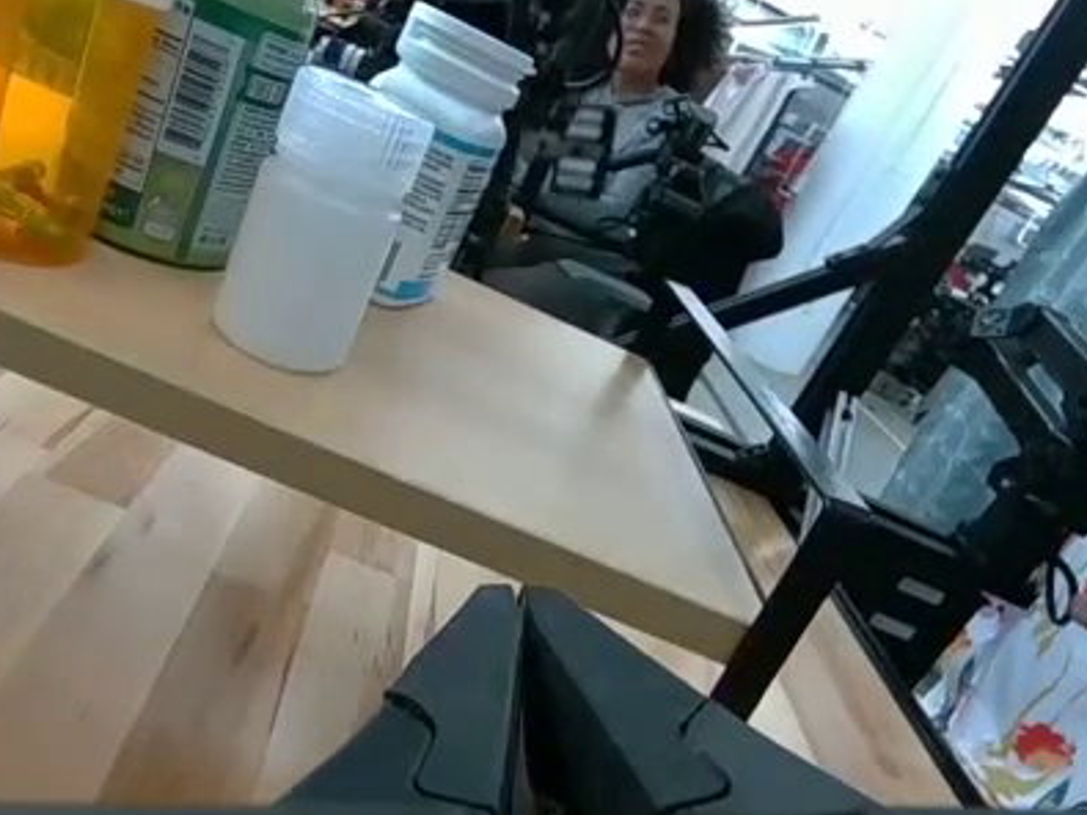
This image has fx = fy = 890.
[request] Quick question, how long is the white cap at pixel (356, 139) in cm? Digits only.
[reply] 3.1
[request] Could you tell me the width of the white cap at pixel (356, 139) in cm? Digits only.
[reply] 2.2
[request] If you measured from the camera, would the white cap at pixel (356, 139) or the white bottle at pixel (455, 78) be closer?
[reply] white cap
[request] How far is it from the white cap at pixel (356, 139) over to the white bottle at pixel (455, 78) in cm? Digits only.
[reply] 8.3
